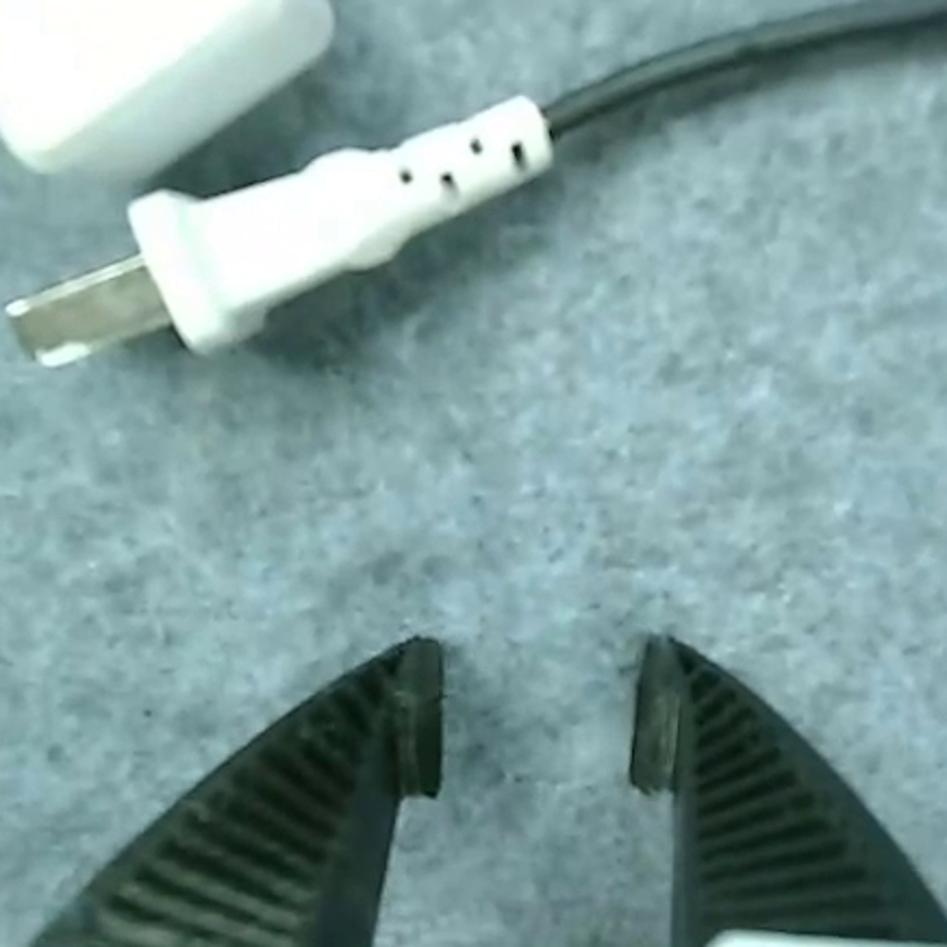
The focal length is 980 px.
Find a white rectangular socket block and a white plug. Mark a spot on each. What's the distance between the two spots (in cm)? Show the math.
White rectangular socket block: pixel (103, 68), depth ≈ 8.2 cm
White plug: pixel (226, 257), depth ≈ 8.8 cm
Difference across the image ≈ 1.7 cm
Depth difference = 8.8 - 8.2 = 0.6 cm
Total distance = √(difference across the image² + depth difference²) = √(1.7² + 0.6²) = 1.8 cm
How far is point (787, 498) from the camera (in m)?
0.115
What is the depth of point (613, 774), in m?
0.126
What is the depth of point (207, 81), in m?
0.086
